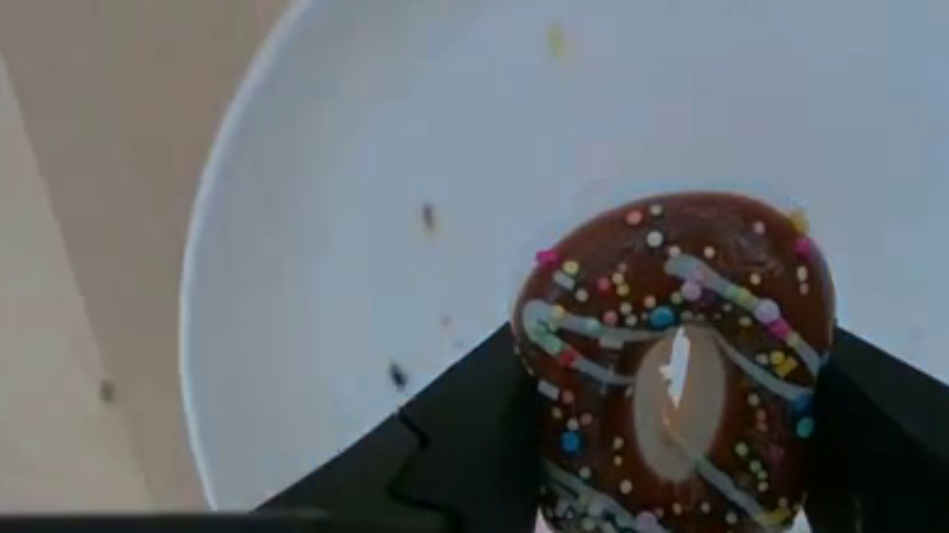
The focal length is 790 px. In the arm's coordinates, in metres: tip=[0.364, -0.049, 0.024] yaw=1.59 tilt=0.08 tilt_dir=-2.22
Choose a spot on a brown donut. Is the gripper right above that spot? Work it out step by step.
Brown donut: pixel (673, 389)
Where the gripper would land: (654, 334)
Gap right in the image ≈ 0.001 m
Gap up in the image ≈ 0.006 m, after correcting for the viewing angle (in raw pixels, the point is below the landing spot)
Image right, in the arm's axes = (cos(yaw), sin(yaw)) = (cos(1.59), sin(1.59)) = (-0.019, 1.000)
Image up, in the arm's axes = (-sin(yaw), cos(yaw)) = (-1.000, -0.019)
Move = gap right × image right + gap up × image up = 0.001 × (-0.019, 1.000) + 0.006 × (-1.000, -0.019) = (-0.006, 0.001) m
Goal = tip + move = (0.364, -0.049) + (-0.006, 0.001) = (0.358, -0.048) m
Distance to move = √((-0.006)² + 0.001²) = 0.006 m
Lined up (within 0.02 m)? 0.006 < 0.02, so yes
